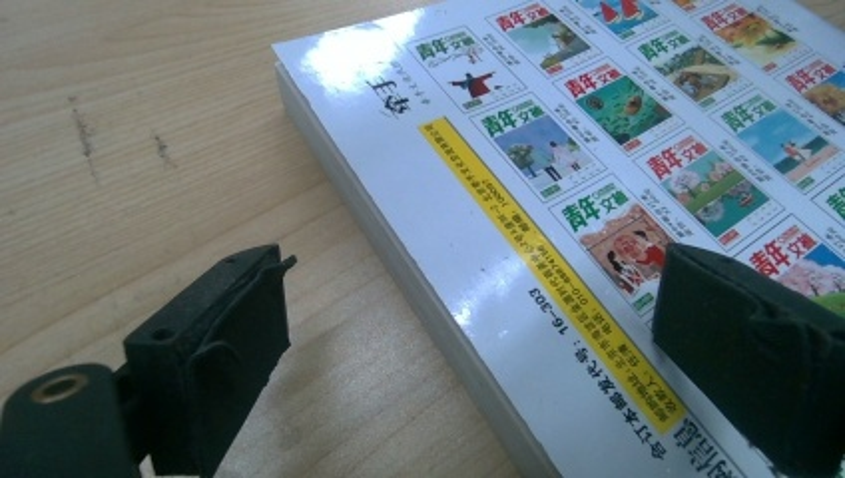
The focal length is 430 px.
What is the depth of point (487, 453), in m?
0.105
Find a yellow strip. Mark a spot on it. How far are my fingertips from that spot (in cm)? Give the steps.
Where the fingertips would meet: pixel (459, 268), depth: about 11.4 cm
Yellow strip: pixel (539, 269), depth: about 10.4 cm
Forward = object depth - fingertip depth = 10.4 - 11.4 = -1.0 cm
Right of the fingertips: about 1.8 cm
Down from the fingertips: about 0.0 cm
Distance = sqrt(forward^2 + right^2 + down^2) = sqrt((-1.0)^2 + 1.8^2 + 0.0^2) = 2.1 cm
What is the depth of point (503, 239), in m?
0.107
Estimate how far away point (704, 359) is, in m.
0.075
